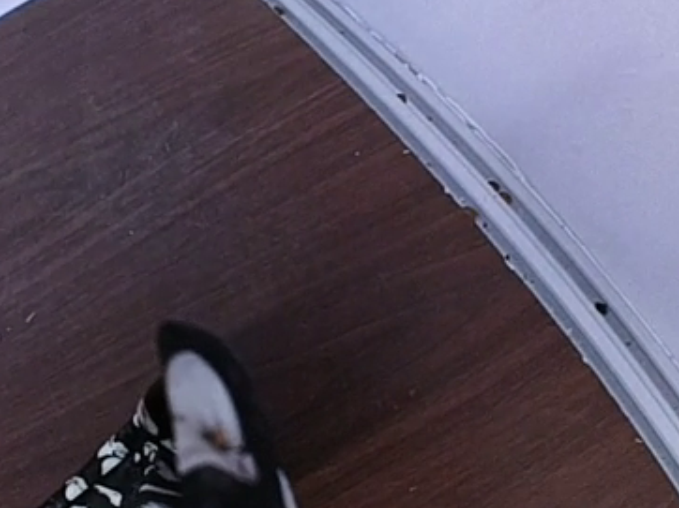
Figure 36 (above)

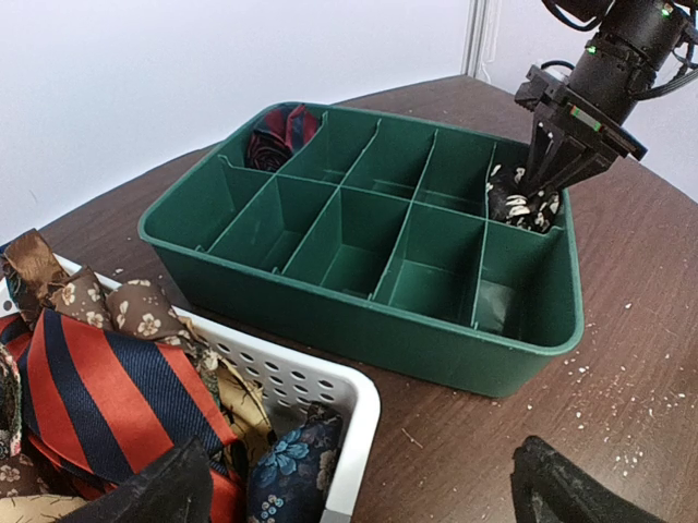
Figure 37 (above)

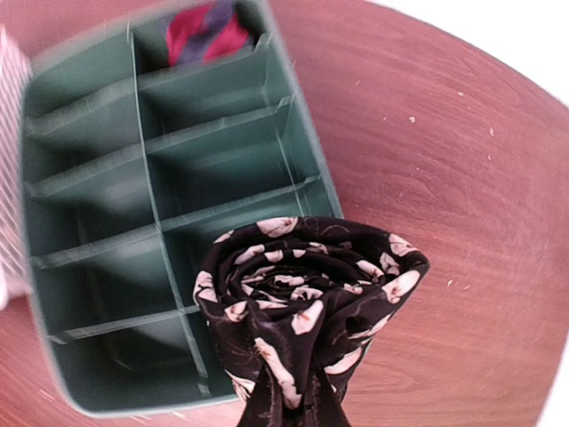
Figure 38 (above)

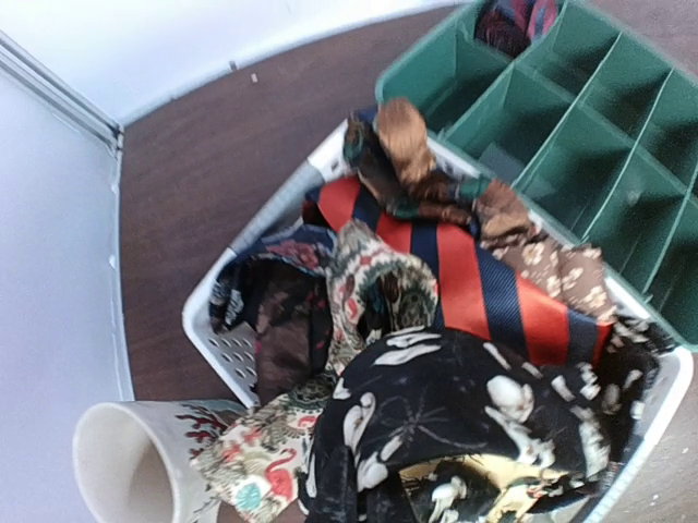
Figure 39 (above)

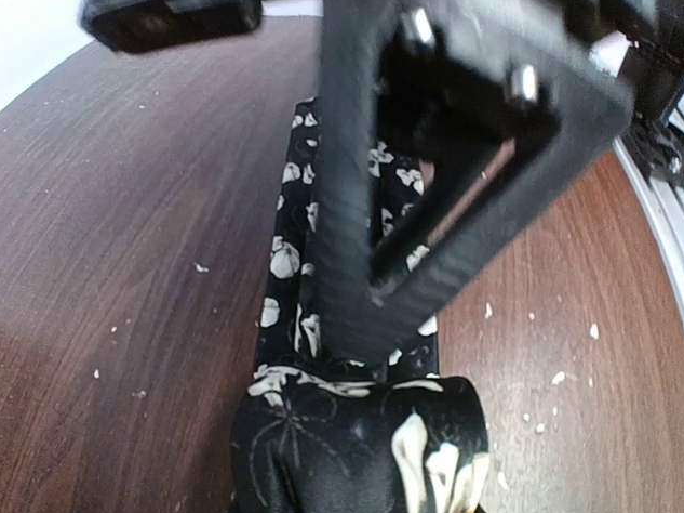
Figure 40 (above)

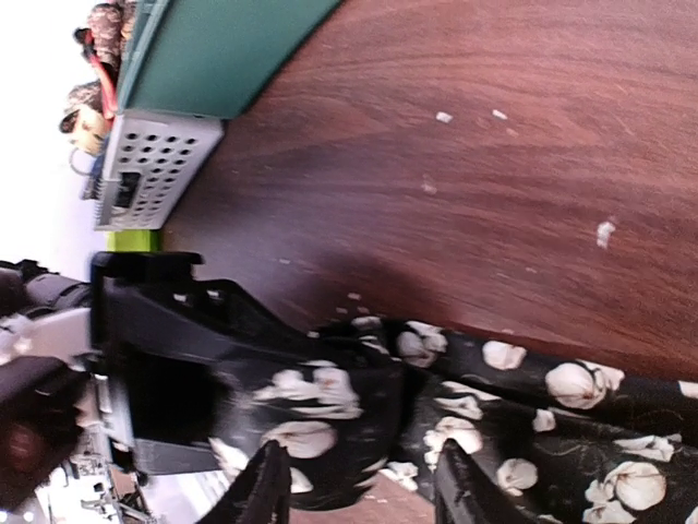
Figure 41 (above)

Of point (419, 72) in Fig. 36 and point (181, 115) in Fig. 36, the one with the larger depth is point (419, 72) in Fig. 36.
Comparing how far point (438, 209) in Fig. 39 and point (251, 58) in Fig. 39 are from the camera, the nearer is point (438, 209) in Fig. 39.
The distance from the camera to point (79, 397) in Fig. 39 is 29.6 cm.
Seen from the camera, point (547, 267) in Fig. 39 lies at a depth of 16.7 cm.
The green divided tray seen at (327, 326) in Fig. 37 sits 22.8 cm from the camera.
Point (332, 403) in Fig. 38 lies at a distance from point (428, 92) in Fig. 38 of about 33.4 cm.
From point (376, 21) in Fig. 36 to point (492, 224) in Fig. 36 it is 19.8 cm.
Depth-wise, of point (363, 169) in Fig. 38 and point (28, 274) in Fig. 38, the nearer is point (28, 274) in Fig. 38.
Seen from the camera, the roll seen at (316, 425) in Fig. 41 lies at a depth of 10.1 cm.
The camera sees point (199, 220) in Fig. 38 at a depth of 20.1 cm.
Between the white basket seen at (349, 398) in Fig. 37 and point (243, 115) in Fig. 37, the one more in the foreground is the white basket seen at (349, 398) in Fig. 37.
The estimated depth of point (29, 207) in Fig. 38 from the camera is 18.0 cm.
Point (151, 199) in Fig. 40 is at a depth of 18.6 cm.
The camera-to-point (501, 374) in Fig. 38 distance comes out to 25.9 cm.
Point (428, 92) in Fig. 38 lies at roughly 30.1 cm from the camera.
